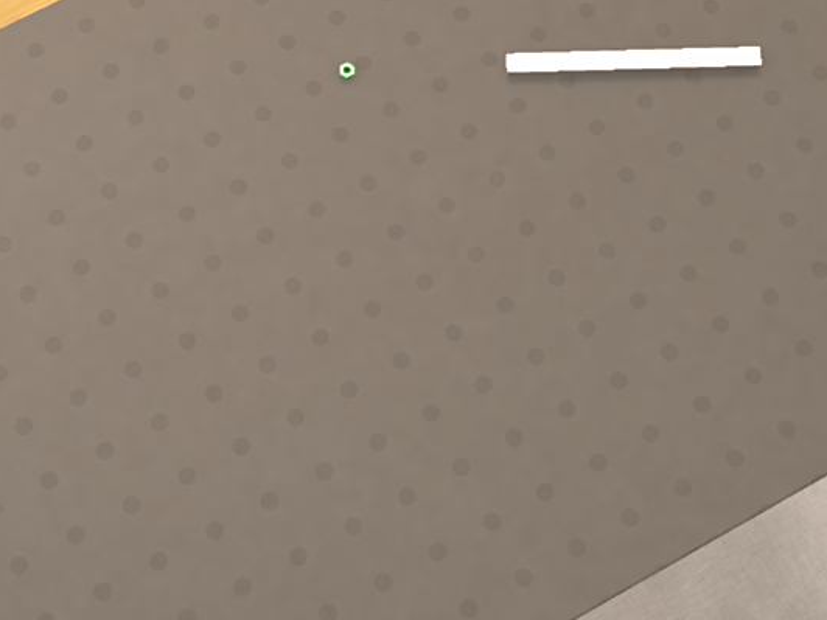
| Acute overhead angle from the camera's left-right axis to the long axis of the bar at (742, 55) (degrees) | 2 |
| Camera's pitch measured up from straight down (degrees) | 13 |
